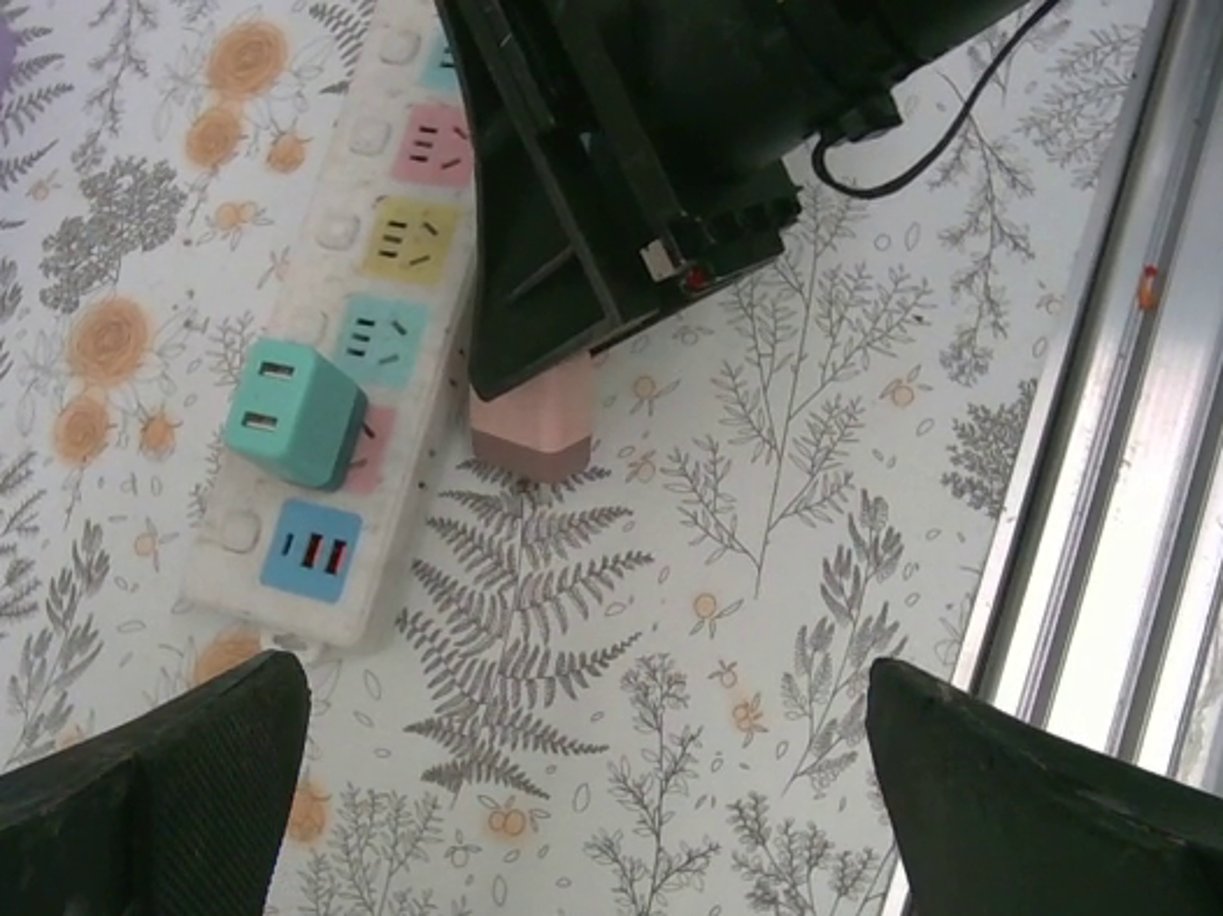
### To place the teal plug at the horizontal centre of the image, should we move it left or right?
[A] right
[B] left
[A] right

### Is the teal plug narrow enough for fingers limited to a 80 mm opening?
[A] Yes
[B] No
[A] Yes

